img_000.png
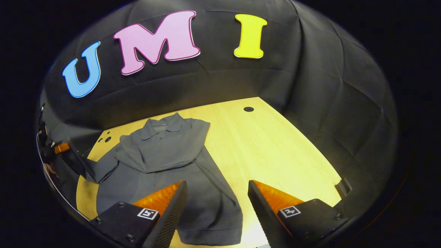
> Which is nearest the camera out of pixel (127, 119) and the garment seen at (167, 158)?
The garment seen at (167, 158).
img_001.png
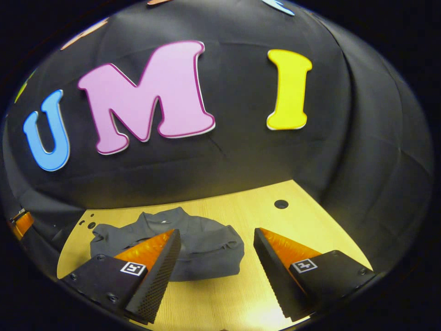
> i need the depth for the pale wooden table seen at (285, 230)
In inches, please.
15.5 inches.
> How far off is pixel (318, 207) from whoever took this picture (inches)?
17.8 inches.
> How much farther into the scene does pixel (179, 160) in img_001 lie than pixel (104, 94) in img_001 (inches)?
7.5 inches.
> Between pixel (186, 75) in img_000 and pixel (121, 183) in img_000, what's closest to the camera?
Pixel (121, 183) in img_000.
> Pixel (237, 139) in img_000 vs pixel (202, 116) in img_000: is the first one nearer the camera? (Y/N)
Y.
